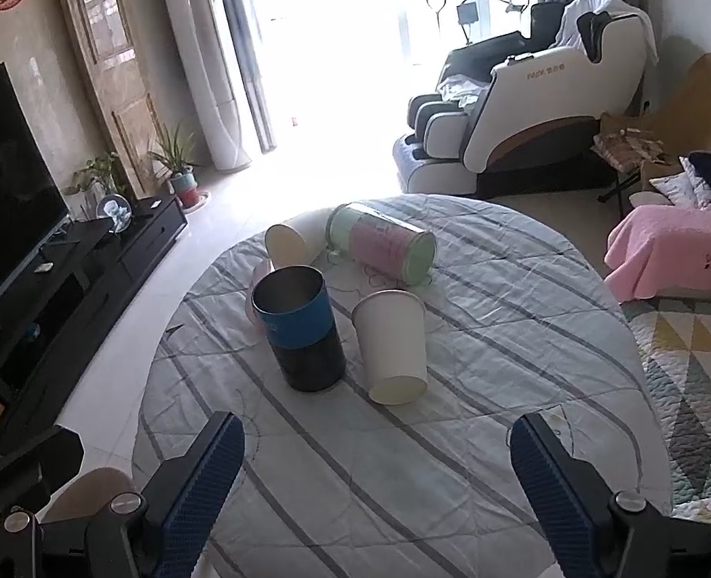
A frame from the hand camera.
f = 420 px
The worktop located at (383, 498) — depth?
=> 0.30 m
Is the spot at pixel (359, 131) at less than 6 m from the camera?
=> Yes
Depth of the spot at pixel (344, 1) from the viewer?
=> 2.50 m
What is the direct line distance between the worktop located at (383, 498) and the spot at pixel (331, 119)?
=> 3.22 m
